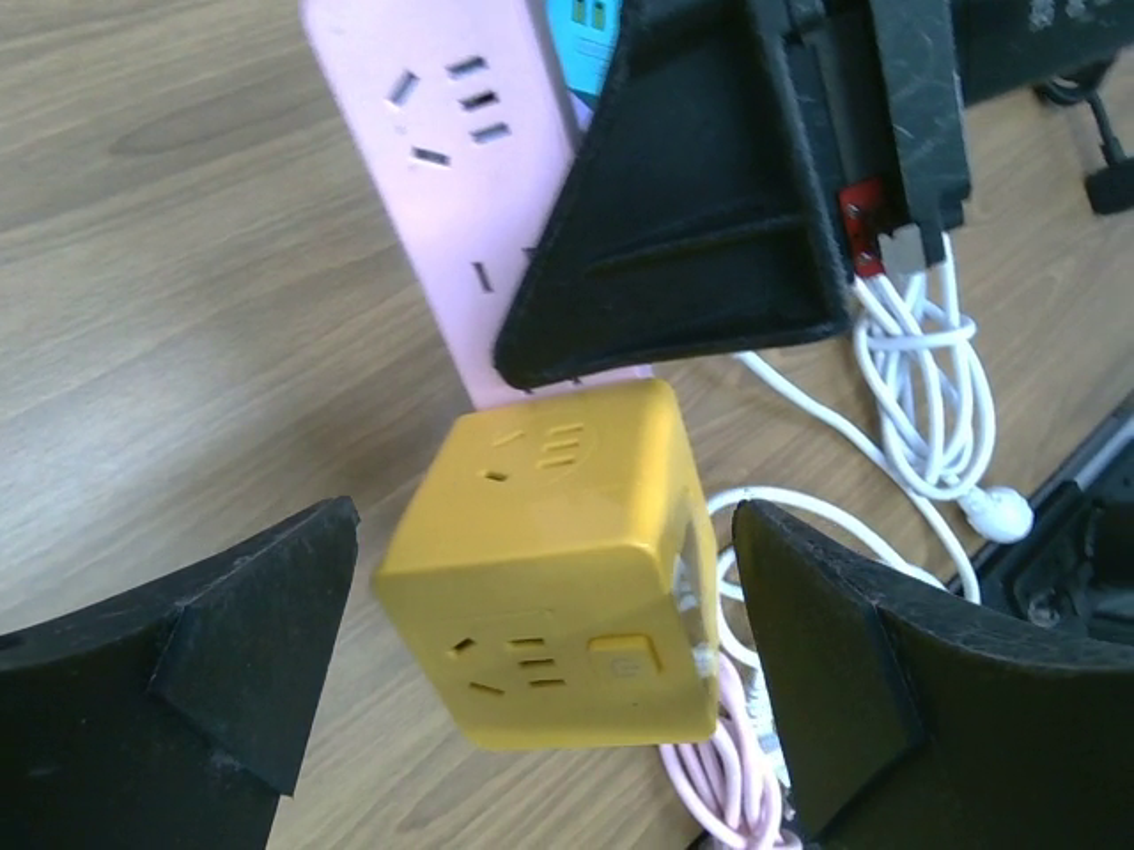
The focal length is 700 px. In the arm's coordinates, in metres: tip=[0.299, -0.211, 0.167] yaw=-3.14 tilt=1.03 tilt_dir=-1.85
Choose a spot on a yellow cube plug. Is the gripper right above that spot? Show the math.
Yellow cube plug: at (559, 567)
Spot straight below the gripper: (544, 510)
Gap right in the picture ≈ -0.010 m, ignoring height (the point only appears right of the landing spot because of the viewpoint)
Gap up in the picture ≈ -0.009 m
Picture right, in the arm's axes = (cos(yaw), sin(yaw)) = (cos(-3.14), sin(-3.14)) = (-1.000, -0.002)
Picture up, in the arm's axes = (-sin(yaw), cos(yaw)) = (0.002, -1.000)
Move = gap right × picture right + gap up × picture up = -0.010 × (-1.000, -0.002) + (-0.009) × (0.002, -1.000) = (0.010, 0.009) m
Target = tip + move = (0.299, -0.211) + (0.010, 0.009) = (0.309, -0.202) m
Length of the move = √(0.010² + 0.009²) = 0.013 m
Lined up (within 0.02 m)? 0.013 < 0.02, so yes
